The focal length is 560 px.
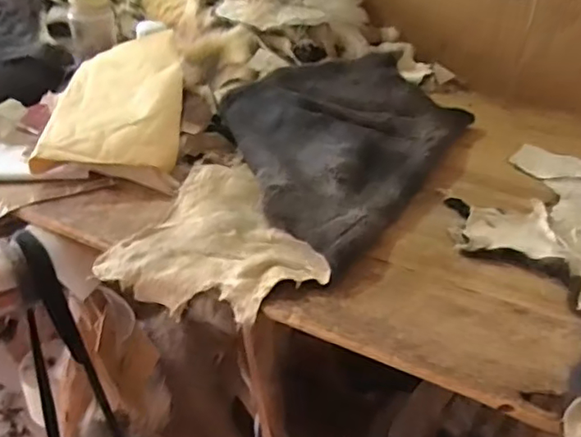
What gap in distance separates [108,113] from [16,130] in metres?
0.18

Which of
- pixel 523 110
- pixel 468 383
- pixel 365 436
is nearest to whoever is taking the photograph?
pixel 468 383

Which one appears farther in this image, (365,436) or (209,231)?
(365,436)

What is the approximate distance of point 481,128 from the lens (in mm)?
956

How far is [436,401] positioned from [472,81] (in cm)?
72.0

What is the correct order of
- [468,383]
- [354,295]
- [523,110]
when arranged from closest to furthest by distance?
1. [468,383]
2. [354,295]
3. [523,110]

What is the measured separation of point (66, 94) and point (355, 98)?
0.45 m

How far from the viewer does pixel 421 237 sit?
713 mm

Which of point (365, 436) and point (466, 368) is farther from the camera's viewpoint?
point (365, 436)

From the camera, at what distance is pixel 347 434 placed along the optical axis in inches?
55.30

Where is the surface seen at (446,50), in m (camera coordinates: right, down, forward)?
(0.303, -0.325, 1.081)

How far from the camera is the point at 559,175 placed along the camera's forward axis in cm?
82.8

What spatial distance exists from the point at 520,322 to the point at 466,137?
1.370ft

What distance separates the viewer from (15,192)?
75.4cm

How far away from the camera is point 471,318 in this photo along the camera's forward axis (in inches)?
23.76

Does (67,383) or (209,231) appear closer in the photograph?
(209,231)

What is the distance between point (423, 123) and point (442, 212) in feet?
0.57

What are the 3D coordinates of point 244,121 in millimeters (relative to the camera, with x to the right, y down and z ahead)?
(-67, -144, 826)

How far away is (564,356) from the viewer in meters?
0.56

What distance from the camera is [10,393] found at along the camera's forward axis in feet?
4.87

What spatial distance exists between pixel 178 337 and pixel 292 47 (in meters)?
0.58

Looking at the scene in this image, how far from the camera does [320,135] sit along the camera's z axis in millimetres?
800

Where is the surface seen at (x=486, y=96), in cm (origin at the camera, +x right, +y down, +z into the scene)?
(37.7, -23.5, 107.5)
